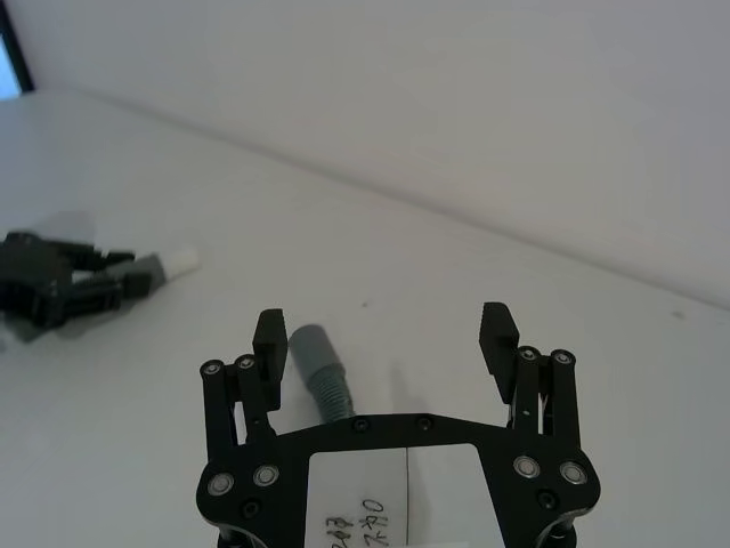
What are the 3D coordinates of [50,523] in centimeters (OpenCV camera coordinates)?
(-16.6, 13.1, 23.2)

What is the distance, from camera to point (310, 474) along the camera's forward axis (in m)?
0.11

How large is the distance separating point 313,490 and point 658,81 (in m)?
0.36

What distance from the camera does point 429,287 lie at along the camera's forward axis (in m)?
0.39

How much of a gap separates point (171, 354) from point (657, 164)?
39.8 centimetres

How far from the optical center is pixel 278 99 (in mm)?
506

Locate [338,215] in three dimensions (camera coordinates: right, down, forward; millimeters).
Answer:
(-30, -61, 464)

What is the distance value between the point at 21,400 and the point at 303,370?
180 millimetres

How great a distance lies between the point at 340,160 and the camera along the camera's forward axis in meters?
0.51

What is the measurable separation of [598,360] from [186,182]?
1.434 feet

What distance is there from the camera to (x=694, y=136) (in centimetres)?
33.0

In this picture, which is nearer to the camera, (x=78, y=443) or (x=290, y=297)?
(x=78, y=443)

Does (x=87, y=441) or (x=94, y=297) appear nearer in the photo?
(x=87, y=441)

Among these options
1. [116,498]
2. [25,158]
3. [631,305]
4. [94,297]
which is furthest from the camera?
[25,158]

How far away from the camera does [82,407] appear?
0.927ft

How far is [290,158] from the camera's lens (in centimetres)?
54.2

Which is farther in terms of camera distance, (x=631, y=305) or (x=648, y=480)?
(x=631, y=305)

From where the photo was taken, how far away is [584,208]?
40.4 centimetres

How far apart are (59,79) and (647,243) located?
32.07 inches

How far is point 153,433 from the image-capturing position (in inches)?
10.77

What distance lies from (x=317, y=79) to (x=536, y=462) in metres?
0.45

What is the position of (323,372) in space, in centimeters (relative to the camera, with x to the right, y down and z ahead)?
(-2.9, 6.4, 29.3)

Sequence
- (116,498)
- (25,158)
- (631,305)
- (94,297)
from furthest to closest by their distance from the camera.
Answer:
(25,158) > (631,305) > (94,297) > (116,498)
